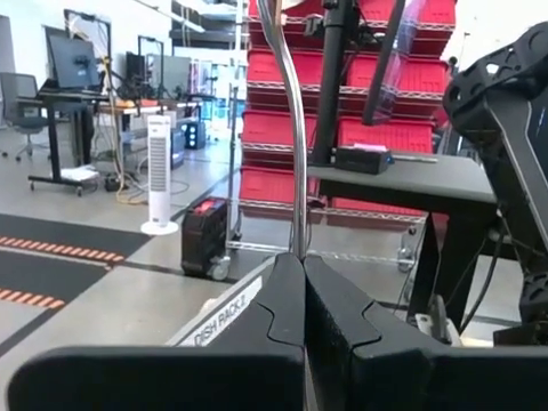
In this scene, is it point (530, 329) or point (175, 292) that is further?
point (175, 292)

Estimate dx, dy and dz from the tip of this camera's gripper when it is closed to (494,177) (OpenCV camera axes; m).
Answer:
(0.229, -0.050, 0.289)

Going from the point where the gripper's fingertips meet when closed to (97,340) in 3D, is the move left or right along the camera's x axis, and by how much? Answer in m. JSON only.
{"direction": "left", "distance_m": 0.803}

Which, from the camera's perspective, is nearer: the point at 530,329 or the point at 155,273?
the point at 530,329

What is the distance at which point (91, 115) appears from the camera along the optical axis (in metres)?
3.766

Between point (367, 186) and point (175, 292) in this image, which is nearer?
point (367, 186)

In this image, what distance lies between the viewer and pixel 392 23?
2.294ft

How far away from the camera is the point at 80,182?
350.7cm

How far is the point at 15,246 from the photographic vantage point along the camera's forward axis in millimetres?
2412

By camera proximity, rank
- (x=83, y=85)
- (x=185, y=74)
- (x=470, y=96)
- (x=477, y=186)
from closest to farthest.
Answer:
(x=470, y=96) < (x=477, y=186) < (x=83, y=85) < (x=185, y=74)

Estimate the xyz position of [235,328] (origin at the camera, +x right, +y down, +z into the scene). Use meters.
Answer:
(-0.007, 0.021, 0.064)

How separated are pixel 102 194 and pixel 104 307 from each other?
1976 mm

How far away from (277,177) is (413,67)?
3.176ft

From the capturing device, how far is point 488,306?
7.248 feet

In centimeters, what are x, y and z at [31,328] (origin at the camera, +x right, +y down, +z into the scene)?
(-112.1, 56.7, 166.8)

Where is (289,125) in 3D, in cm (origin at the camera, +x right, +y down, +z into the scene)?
(8.5, -45.1, 208.4)

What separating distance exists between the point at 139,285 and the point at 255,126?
1.132m

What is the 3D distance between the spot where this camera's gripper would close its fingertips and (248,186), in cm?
211.0

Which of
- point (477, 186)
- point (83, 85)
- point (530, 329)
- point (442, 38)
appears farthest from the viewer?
point (83, 85)

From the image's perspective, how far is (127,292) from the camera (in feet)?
6.603

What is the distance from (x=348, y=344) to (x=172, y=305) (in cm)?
202.9

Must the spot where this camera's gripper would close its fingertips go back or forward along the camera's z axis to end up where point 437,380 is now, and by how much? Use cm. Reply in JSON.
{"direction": "back", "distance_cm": 7.3}

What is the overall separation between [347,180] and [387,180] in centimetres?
8.7

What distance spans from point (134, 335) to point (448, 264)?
1.428 metres

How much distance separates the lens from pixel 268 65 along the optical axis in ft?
6.612

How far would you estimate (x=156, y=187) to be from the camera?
9.340ft

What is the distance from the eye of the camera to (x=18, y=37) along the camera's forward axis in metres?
4.461
